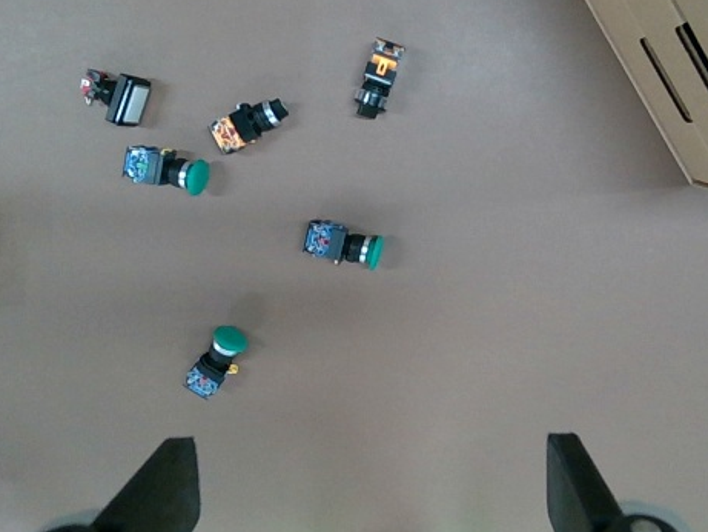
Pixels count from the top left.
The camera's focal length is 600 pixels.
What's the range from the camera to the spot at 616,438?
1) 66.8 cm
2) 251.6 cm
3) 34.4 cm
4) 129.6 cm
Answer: 1
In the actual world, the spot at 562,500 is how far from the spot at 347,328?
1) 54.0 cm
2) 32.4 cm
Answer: 1
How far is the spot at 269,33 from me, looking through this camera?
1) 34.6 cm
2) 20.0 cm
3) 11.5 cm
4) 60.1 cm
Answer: 4
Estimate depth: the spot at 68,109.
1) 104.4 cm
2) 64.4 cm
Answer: 2
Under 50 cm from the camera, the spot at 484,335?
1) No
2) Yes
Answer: 1
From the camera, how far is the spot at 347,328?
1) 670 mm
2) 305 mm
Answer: 1
